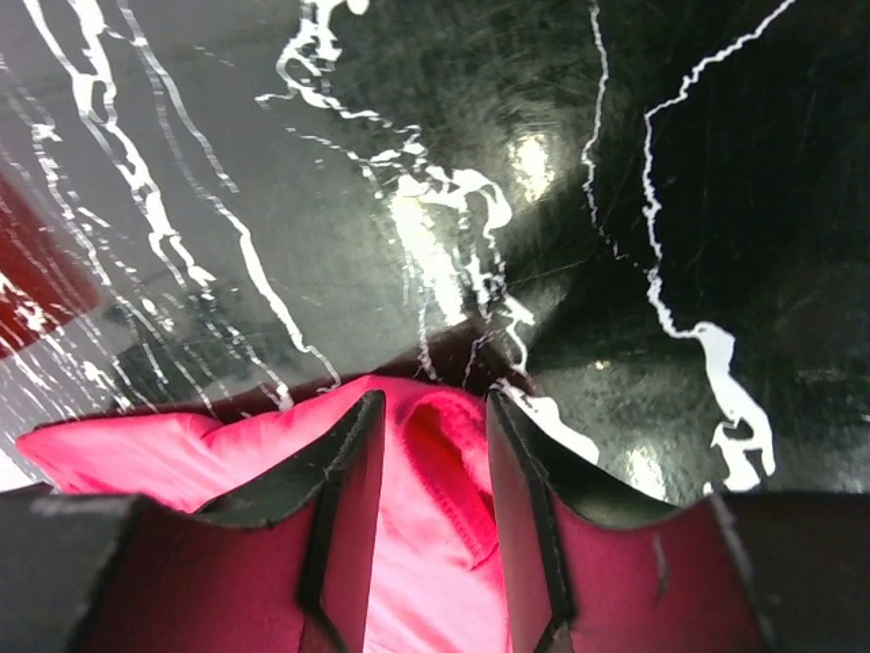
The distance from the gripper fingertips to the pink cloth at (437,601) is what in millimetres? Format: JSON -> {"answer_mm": 144}
